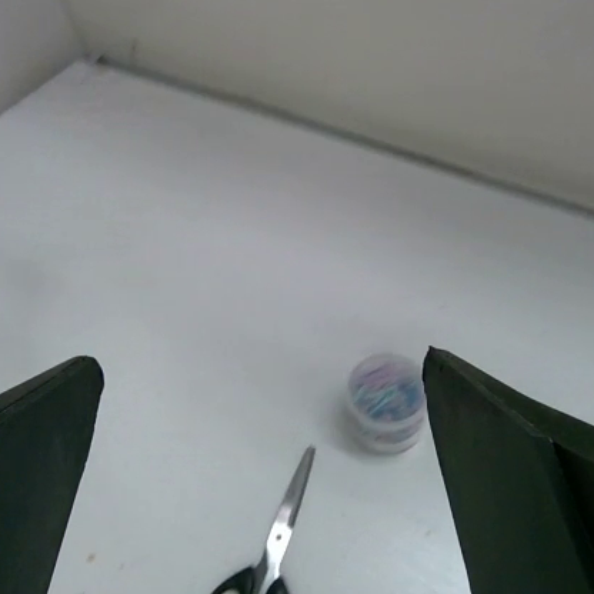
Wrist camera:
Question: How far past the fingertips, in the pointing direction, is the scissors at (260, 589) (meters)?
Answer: 0.008m

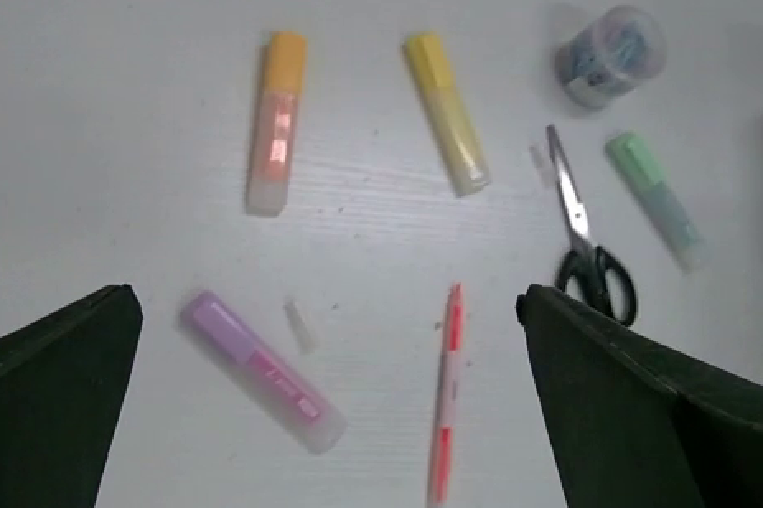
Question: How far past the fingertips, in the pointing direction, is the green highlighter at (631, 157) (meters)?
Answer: 0.264m

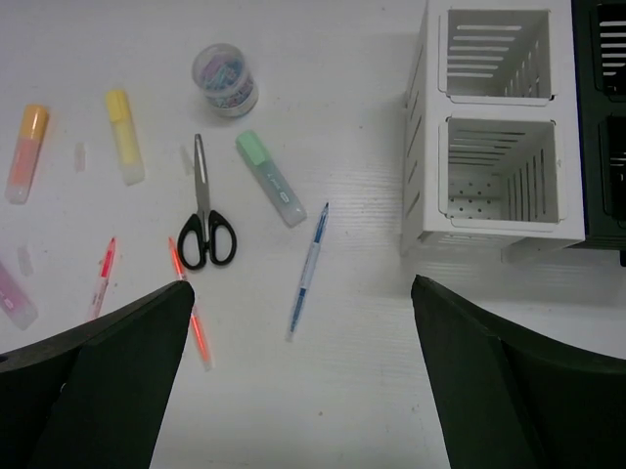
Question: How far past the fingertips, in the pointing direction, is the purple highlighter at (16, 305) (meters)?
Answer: 0.131m

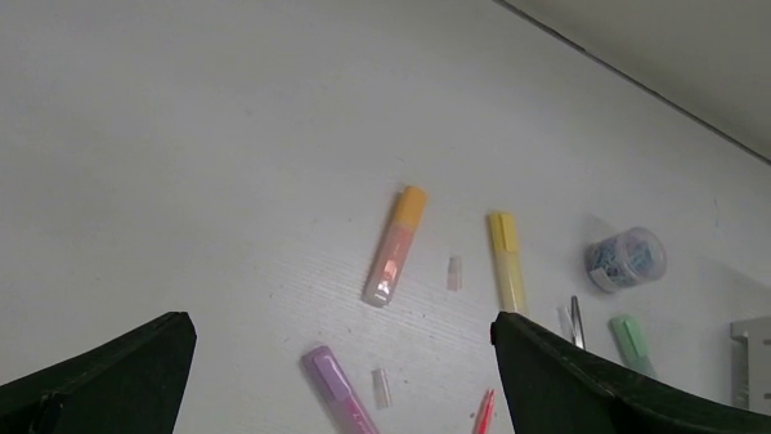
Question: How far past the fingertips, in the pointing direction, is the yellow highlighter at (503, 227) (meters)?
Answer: 0.265m

